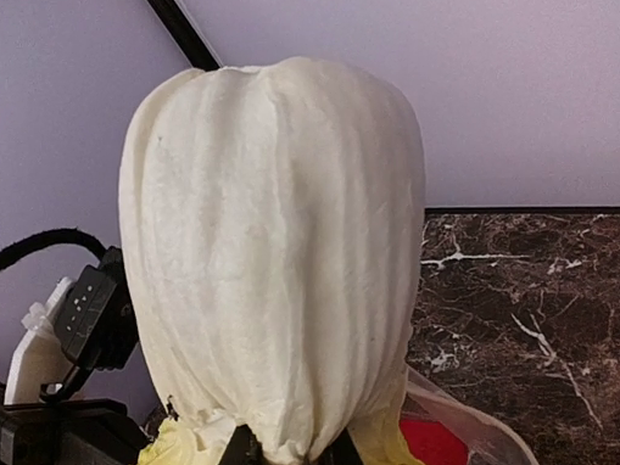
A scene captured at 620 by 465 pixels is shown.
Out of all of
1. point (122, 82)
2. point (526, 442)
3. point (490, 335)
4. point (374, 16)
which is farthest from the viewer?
point (122, 82)

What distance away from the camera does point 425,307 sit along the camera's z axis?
19.77 inches

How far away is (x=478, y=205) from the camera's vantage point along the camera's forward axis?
61.0 cm

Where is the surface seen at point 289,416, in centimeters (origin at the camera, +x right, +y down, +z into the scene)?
(-0.3, 3.3, 7.1)

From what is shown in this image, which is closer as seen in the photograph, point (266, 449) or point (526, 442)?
point (266, 449)

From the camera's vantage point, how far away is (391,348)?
81 millimetres

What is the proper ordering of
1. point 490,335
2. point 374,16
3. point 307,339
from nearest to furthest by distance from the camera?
point 307,339, point 490,335, point 374,16

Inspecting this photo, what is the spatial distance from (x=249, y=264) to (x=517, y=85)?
1.625ft

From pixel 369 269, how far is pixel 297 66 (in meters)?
0.04

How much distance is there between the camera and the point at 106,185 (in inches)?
24.19

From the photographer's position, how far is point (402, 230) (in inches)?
3.08

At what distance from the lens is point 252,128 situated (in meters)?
0.07

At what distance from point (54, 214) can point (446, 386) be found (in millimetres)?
586

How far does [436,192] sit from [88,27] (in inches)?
25.21

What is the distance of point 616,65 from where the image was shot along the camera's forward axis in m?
0.35

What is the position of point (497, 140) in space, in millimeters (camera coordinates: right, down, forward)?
(253, -122, 515)

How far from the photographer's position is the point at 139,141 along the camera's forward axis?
7.4 centimetres

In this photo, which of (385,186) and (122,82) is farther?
(122,82)

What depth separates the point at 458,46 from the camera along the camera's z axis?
45.6 centimetres

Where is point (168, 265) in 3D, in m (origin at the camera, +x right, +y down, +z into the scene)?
(-0.025, 0.006, 0.072)

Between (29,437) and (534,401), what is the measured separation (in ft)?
1.29

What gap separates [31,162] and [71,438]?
0.55m

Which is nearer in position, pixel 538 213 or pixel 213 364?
pixel 213 364
